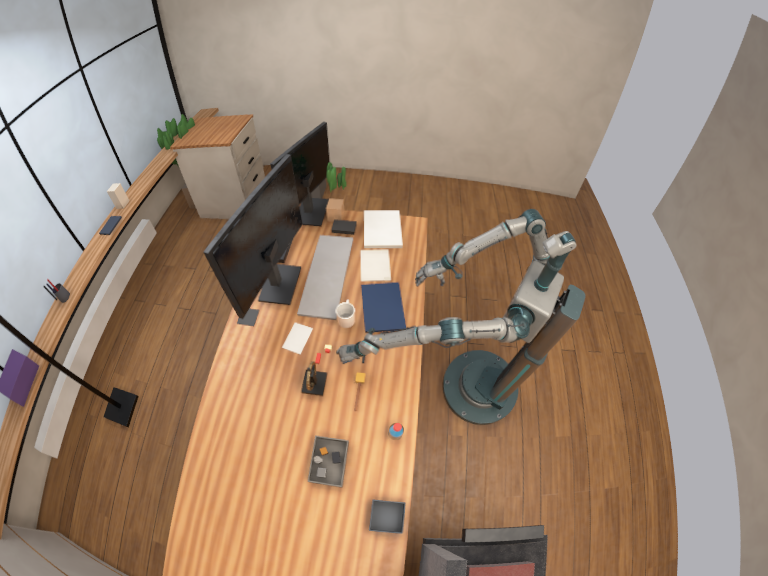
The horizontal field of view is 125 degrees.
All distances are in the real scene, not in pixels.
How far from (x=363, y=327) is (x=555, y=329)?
89.6cm

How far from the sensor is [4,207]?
1.253 meters

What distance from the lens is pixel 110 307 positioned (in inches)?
89.64

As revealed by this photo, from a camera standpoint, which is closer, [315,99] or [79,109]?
[79,109]

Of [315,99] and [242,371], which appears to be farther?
[315,99]

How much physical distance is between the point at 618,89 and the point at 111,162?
183.46 inches

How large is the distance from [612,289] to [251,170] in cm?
356.6

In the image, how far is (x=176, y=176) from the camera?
336.1cm

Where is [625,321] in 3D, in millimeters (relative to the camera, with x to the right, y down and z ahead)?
(2174, 302, 2638)

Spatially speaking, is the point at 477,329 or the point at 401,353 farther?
the point at 401,353

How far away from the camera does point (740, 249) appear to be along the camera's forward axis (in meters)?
2.105

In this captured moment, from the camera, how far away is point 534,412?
2.185 metres

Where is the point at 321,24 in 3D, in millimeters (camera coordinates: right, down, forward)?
(-541, -2279, 2411)

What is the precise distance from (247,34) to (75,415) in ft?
11.863

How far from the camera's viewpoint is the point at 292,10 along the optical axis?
7.536 feet

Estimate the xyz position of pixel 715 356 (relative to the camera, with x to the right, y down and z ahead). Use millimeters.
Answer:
(3312, 684, 2350)

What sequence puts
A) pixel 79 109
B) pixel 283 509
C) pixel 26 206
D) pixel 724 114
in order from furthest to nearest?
pixel 724 114 > pixel 79 109 > pixel 26 206 > pixel 283 509

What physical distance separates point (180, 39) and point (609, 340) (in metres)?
4.861

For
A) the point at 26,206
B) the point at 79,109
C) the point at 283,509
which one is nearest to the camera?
the point at 283,509

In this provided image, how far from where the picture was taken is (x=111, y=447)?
1841 mm

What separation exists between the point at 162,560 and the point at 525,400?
271.3 cm

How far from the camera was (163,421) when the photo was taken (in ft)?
6.631

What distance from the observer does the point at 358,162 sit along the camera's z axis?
3631 millimetres
